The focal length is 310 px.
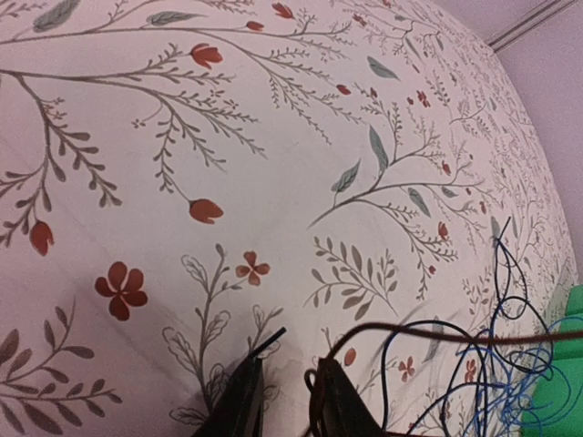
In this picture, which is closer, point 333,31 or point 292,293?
point 292,293

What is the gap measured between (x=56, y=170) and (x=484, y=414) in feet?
0.896

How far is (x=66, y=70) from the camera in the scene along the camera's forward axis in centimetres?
9.1

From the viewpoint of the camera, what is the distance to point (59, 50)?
0.297ft

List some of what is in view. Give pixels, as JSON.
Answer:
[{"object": "dark strand", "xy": [437, 335]}, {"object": "blue cable", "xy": [510, 364]}]

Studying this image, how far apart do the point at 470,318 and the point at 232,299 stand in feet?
0.517

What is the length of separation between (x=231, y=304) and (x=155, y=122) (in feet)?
0.235

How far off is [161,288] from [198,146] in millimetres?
53

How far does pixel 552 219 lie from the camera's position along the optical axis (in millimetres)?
371

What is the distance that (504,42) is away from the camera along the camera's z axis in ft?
1.731

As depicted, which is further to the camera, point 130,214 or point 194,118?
point 194,118

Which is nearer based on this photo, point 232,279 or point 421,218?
point 232,279

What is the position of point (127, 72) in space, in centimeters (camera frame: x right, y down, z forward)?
(-6.4, -5.7, 10.4)

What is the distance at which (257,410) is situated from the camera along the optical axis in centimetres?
8.8

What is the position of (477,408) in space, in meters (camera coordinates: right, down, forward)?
(0.127, 0.130, 0.154)

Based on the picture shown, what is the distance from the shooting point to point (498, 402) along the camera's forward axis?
16.9 centimetres

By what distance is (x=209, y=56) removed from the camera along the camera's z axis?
127 millimetres

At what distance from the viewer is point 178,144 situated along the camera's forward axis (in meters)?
0.108
